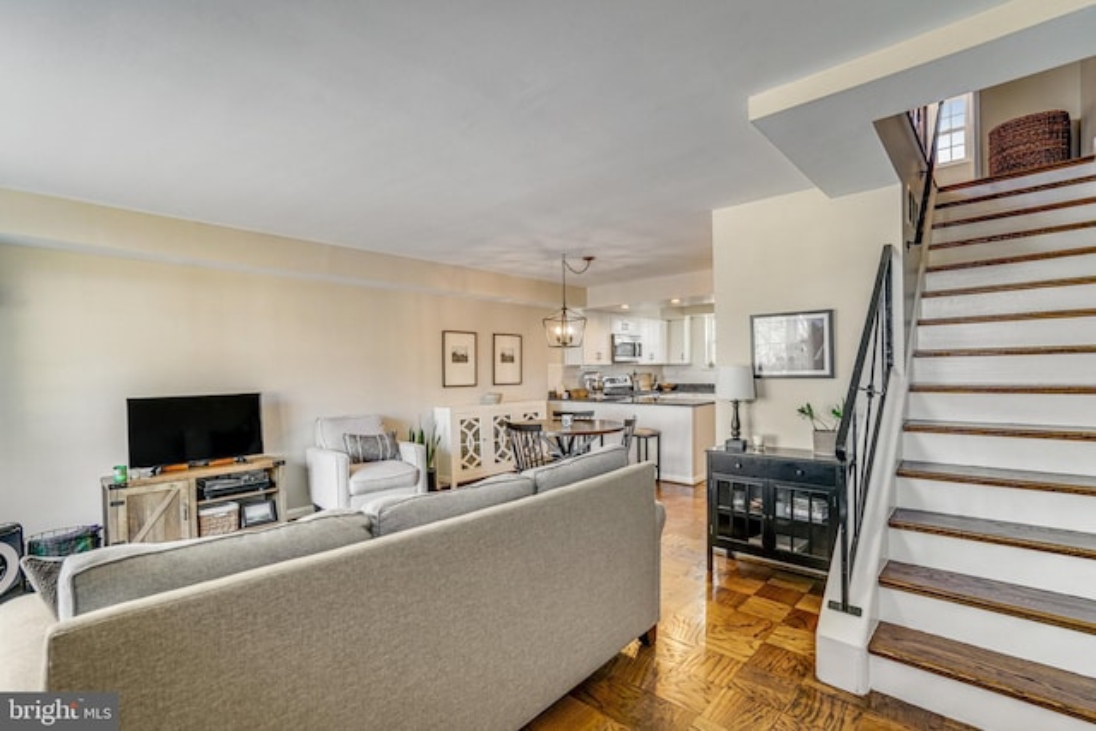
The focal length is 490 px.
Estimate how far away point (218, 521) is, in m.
3.730
